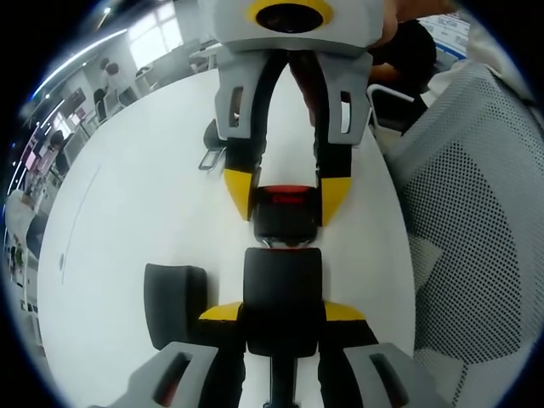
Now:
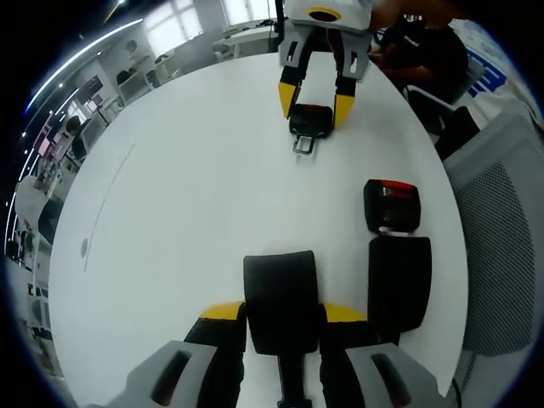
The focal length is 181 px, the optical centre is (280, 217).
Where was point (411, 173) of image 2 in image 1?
hidden
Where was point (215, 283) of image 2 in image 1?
[134, 284]
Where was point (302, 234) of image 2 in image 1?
[195, 242]
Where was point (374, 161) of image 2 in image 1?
[285, 163]
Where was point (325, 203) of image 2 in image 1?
[220, 211]
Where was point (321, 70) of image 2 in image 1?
hidden
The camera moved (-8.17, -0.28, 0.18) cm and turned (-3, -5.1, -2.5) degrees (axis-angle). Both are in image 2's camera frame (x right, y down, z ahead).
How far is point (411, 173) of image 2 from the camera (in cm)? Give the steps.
Same point in image 1: hidden, so can't triangulate
Estimated depth ≈ 16.6 cm
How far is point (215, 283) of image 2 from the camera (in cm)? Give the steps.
Same point in image 1: (134, 284)
Lens distortion: too large to triangulate
Estimated depth ≈ 14.3 cm
